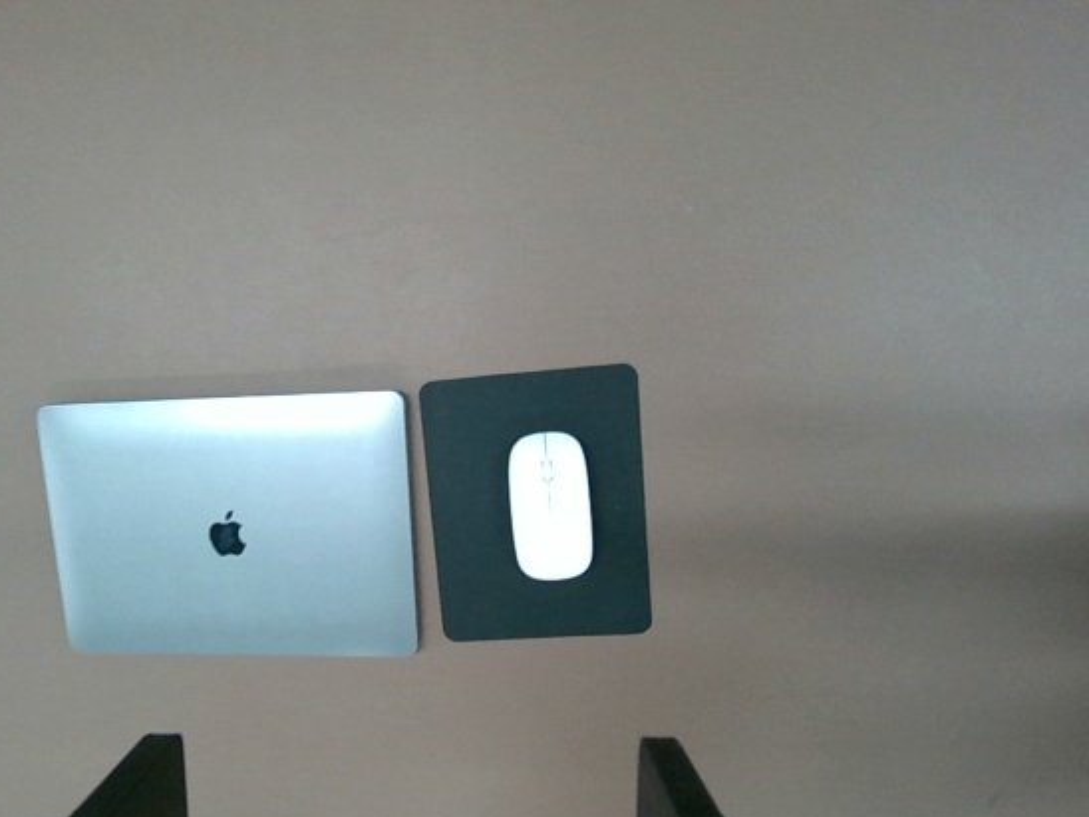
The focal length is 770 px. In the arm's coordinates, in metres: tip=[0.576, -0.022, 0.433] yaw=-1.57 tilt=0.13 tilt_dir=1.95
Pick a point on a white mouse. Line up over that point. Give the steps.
White mouse: at (547, 476)
Going straight down, the gripper lands at: (515, 491)
Error right in the image ≈ 0.023 m
Error up in the image ≈ 0.012 m
Image right, in the arm's axes = (cos(yaw), sin(yaw)) = (cos(-1.57), sin(-1.57)) = (0.001, -1.000)
Image up, in the arm's axes = (-sin(yaw), cos(yaw)) = (1.000, 0.001)
Move = error right * image right + error up * image up = 0.023 * (0.001, -1.000) + 0.012 * (1.000, 0.001) = (0.012, -0.023) m
Goal = tip + move = (0.576, -0.022) + (0.012, -0.023) = (0.588, -0.045) m
Distance to move = sqrt(0.012^2 + (-0.023)^2) = 0.026 m
Lined up to begin with (within 0.02 m)? 0.026 >= 0.02, so no
